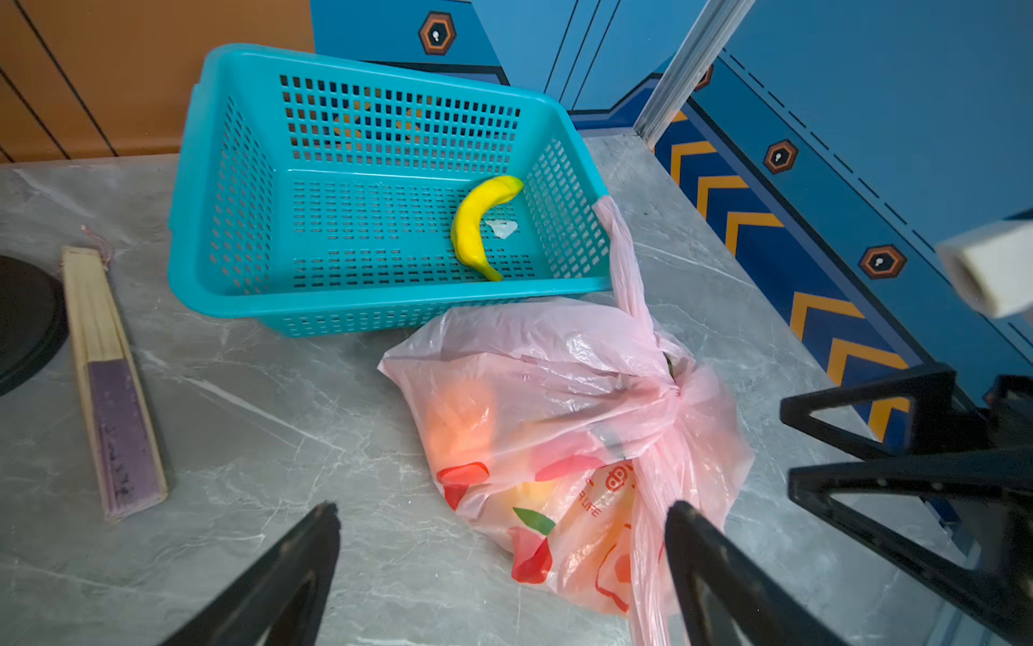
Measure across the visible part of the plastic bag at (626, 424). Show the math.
Actual span ~ 20.1 cm
Endpoints: (467, 521), (713, 373)
Span in the image = sqrt((713 - 467)**2 + (521 - 373)**2) = 287 px
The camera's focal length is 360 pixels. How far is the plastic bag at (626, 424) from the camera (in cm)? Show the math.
Distance = focal length * actual span / span in the image = 360 * 20.1 / 287 = 25.2 cm
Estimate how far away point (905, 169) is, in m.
0.458
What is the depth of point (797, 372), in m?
0.498
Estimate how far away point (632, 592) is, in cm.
21.2
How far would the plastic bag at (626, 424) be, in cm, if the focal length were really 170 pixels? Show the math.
Distance = focal length * actual span / span in the image = 170 * 20.1 / 287 = 11.9 cm
